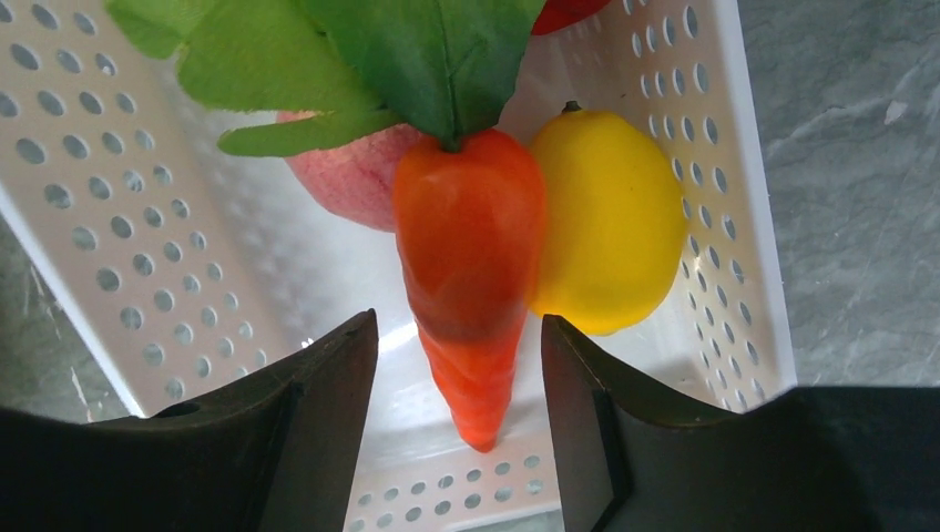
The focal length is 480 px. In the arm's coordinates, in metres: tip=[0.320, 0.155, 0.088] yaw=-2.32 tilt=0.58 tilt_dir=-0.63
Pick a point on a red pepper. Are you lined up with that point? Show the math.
Red pepper: at (468, 194)
Spot straight below the gripper: (460, 324)
Gap right in the image ≈ 0.005 m
Gap up in the image ≈ 0.043 m
Image right, in the arm's axes = (cos(yaw), sin(yaw)) = (cos(-2.32), sin(-2.32)) = (-0.681, -0.732)
Image up, in the arm's axes = (-sin(yaw), cos(yaw)) = (0.732, -0.681)
Move = gap right · image right + gap up · image up = 0.005 · (-0.681, -0.732) + 0.043 · (0.732, -0.681) = (0.028, -0.033) m
Target = tip + move = (0.320, 0.155) + (0.028, -0.033) = (0.348, 0.122) m
Distance to move = √(0.028² + (-0.033)²) = 0.043 m
Lined up (within 0.02 m)? 0.043 ≥ 0.02, so no
